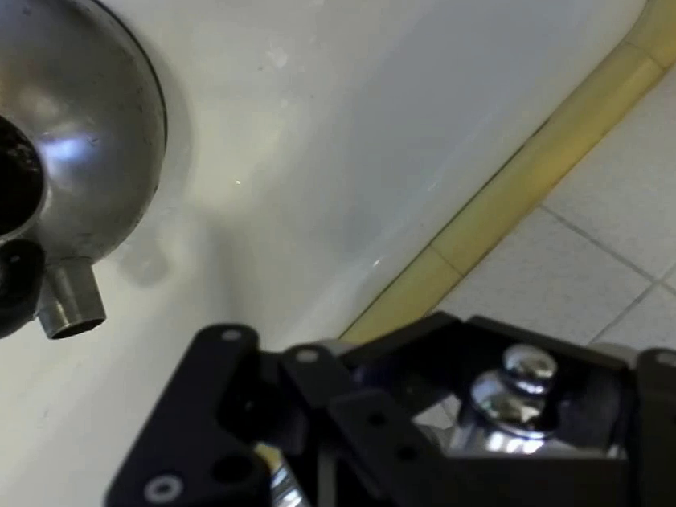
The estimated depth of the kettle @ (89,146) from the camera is 0.317 meters.
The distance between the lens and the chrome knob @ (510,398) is 0.116 meters.
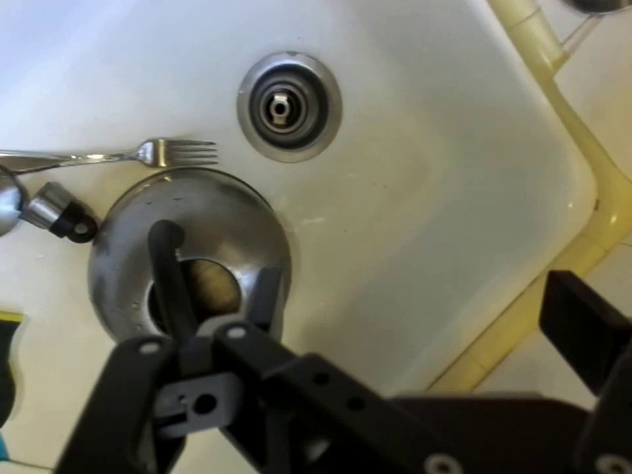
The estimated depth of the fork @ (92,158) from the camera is 0.462 meters.
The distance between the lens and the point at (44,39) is 0.424 meters.
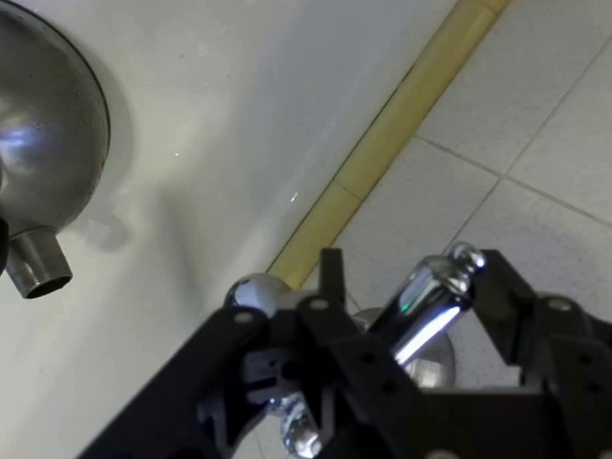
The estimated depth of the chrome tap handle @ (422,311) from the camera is 0.148 meters.
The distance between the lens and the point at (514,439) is 0.083 meters.
